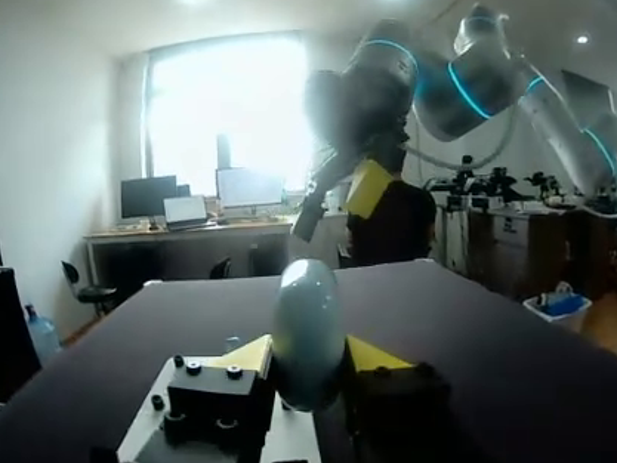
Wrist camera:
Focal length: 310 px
What's the depth of the surface at (218, 90) in this frame?
a: 4.829 m
b: 2.658 m
Answer: b
nearer the camera? the case seen at (307, 333) or the surface at (216, 138)
a: the surface at (216, 138)
b: the case seen at (307, 333)
Answer: b
At what distance from the camera does the surface at (415, 98) appear?
a: 0.184 m
b: 0.040 m
c: 0.085 m
d: 0.398 m
Answer: d
What's the range from the camera to the surface at (148, 179)?
a: 5.405 m
b: 2.359 m
c: 8.182 m
d: 3.571 m
Answer: b
Depth of the surface at (193, 358) from the viewer?
a: 0.234 m
b: 0.334 m
Answer: b
Am I right that the surface at (74, 400) is closer to the camera than the surface at (574, 249), or not?
a: No
b: Yes
Answer: b
what is distance between the case seen at (307, 333) and the surface at (74, 400)
a: 0.587 m
b: 0.316 m
Answer: b
